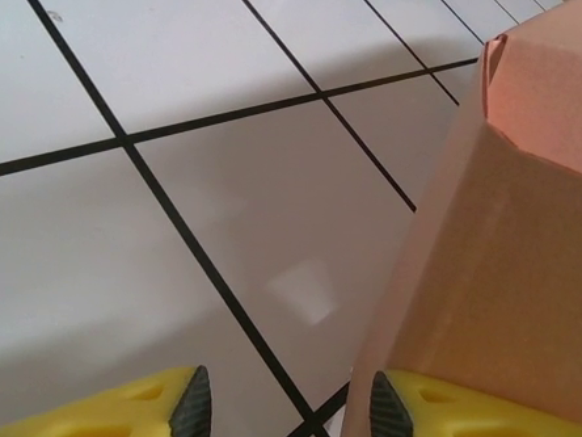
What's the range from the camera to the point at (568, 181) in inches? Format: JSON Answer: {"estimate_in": 2.6}
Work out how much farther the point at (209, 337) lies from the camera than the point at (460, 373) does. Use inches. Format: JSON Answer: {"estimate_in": 2.3}
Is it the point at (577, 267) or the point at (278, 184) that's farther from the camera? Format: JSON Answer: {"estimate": "point at (278, 184)"}
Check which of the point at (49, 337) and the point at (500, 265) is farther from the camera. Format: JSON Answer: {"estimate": "point at (49, 337)"}
